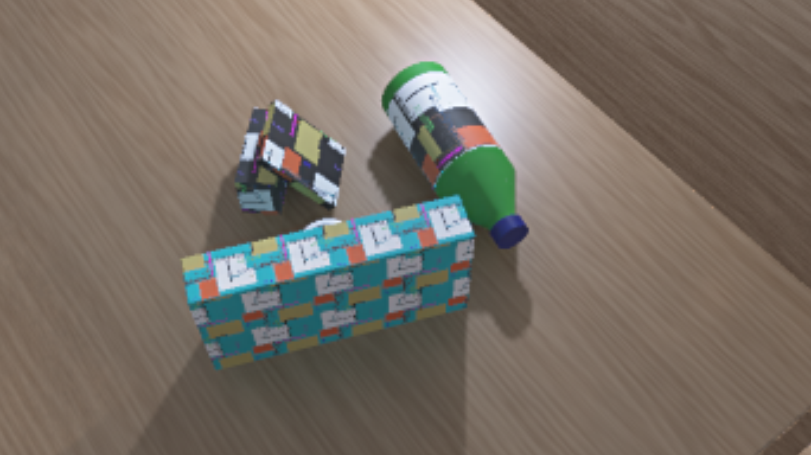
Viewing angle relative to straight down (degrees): 34 degrees
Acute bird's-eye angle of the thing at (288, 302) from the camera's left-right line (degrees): 16 degrees
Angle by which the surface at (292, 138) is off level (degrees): 47 degrees
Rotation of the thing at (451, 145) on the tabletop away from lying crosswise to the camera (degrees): 64 degrees
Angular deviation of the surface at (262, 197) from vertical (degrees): 0 degrees
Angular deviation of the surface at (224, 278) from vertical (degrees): 90 degrees
